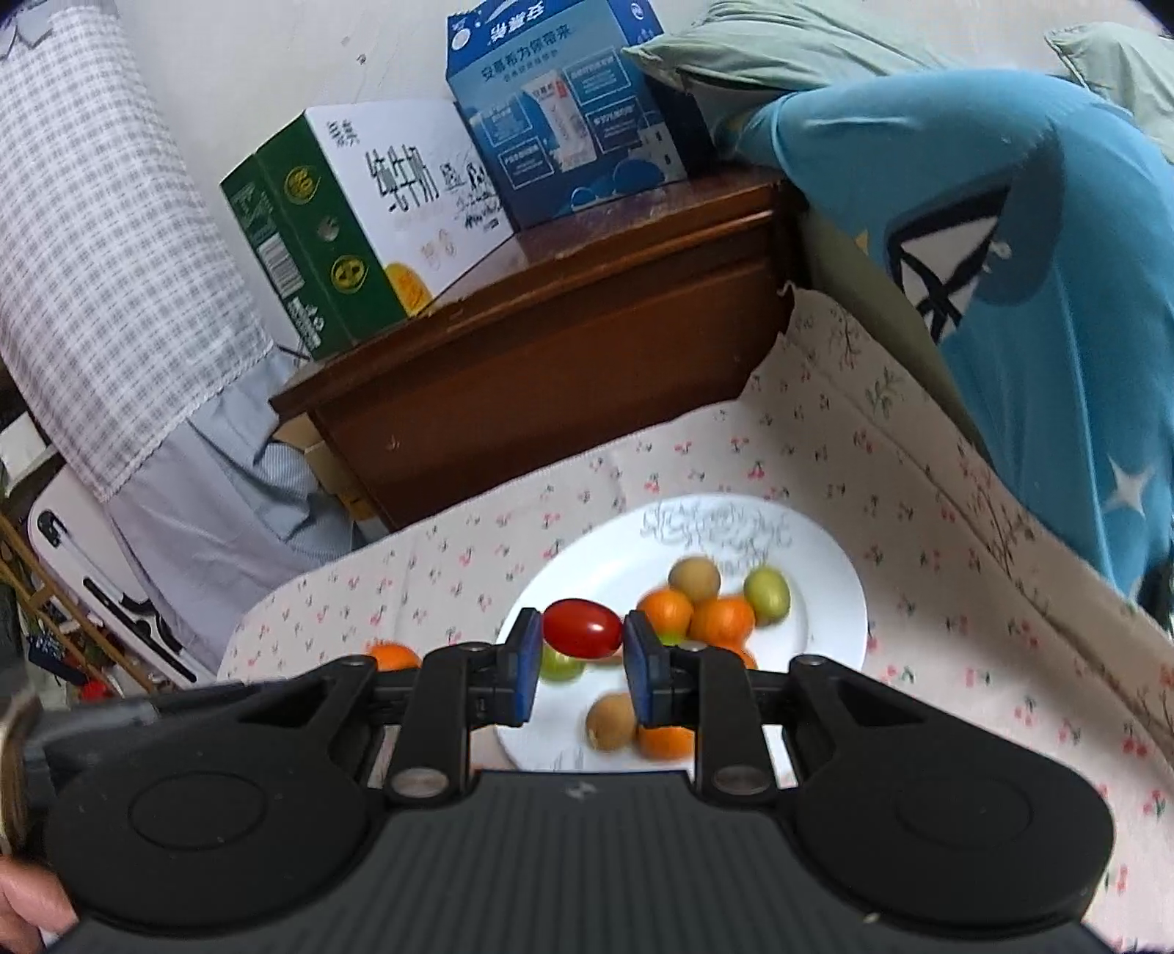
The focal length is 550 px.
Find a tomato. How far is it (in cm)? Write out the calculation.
Location: (577, 627)
Endpoints: (582, 599), (582, 658)
Apparent span = 658 - 599 = 59 px
True span: about 1.6 cm
Distance = focal length * true span / apparent span = 550 * 1.6 / 59 = 14.9 cm
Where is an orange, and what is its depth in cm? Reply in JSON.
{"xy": [723, 621], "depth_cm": 24.6}
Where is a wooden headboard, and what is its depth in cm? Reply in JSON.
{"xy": [613, 319], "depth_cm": 41.1}
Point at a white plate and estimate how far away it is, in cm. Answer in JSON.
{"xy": [625, 558], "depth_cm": 33.9}
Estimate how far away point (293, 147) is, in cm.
31.5
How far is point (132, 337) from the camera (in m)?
0.496
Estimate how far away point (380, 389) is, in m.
0.455
